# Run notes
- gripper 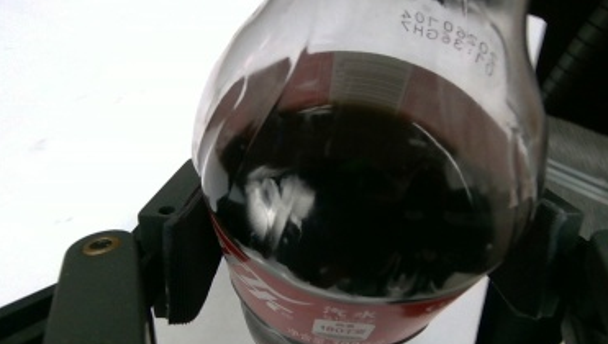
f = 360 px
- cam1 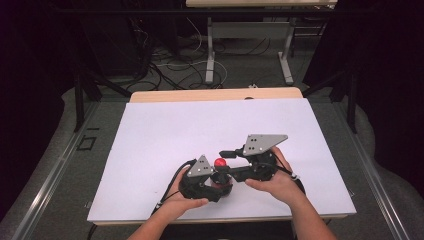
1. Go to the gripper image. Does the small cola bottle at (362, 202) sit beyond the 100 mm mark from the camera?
no
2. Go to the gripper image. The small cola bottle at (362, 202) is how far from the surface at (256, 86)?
31 mm
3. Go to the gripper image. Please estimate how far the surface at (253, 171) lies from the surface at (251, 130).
8 mm
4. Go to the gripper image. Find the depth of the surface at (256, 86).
70 mm
